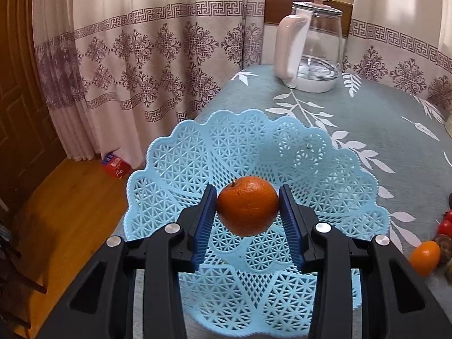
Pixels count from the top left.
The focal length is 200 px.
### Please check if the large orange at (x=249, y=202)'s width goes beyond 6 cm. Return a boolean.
False

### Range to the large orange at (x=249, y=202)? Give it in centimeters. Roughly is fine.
About 11 cm

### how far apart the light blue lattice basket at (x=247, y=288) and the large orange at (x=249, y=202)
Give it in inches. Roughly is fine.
About 3 in

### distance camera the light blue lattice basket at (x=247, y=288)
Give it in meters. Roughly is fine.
About 0.12 m

